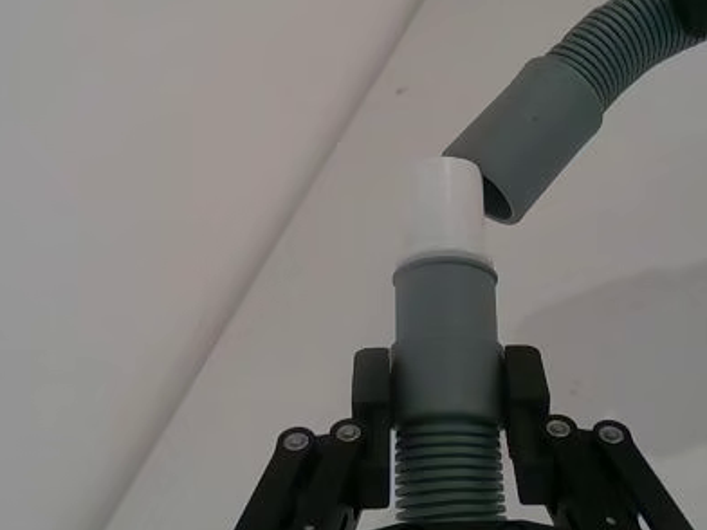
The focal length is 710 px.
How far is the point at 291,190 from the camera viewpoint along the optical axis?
0.51 metres

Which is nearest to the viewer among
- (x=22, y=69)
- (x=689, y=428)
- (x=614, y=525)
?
(x=614, y=525)

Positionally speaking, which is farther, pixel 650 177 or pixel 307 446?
pixel 650 177

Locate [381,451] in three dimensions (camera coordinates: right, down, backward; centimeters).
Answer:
(0.6, 3.9, -14.6)

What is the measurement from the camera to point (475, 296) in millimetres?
162

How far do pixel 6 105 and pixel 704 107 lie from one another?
0.37 metres

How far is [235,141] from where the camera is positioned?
0.48 metres

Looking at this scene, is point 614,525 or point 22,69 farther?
point 22,69

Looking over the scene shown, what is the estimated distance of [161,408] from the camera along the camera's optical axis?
419 millimetres

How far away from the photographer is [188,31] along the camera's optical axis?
17.49 inches

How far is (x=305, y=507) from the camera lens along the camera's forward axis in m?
0.14

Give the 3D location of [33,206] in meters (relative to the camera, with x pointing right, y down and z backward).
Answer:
(-0.154, -0.028, -0.360)

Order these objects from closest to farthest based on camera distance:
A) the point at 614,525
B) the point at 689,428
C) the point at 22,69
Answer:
the point at 614,525 < the point at 689,428 < the point at 22,69

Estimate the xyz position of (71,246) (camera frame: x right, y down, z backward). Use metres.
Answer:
(-0.143, -0.009, -0.377)

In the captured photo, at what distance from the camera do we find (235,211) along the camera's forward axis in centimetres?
47.9

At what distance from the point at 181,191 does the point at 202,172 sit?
0.02m

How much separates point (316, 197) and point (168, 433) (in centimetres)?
18.6

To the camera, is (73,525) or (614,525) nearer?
(614,525)

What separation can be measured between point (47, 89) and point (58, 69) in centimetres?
1.2

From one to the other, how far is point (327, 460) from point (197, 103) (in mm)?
350

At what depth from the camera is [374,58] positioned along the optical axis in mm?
592

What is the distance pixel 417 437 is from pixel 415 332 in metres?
0.02

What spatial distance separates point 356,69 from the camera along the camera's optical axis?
575 millimetres
